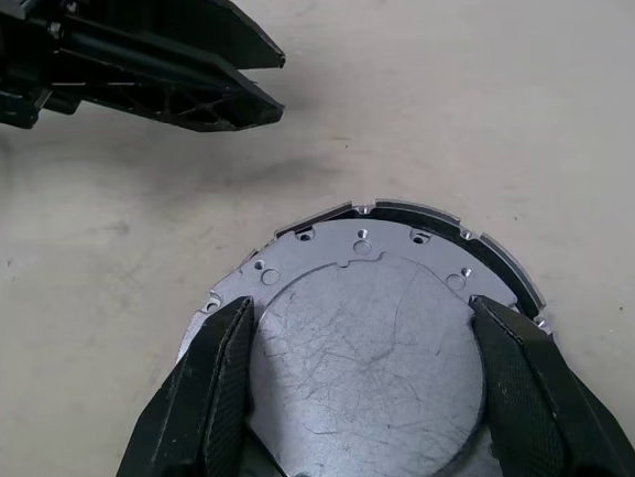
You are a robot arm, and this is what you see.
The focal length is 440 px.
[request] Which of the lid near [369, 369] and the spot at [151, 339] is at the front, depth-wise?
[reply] The lid near [369, 369].
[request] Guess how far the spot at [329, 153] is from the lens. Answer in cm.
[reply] 17.9cm.
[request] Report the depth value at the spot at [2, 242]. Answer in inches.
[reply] 6.3in.
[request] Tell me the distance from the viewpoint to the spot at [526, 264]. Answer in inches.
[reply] 5.4in.
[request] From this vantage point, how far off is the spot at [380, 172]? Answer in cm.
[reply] 17.1cm.
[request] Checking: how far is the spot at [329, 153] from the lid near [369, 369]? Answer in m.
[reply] 0.107m.
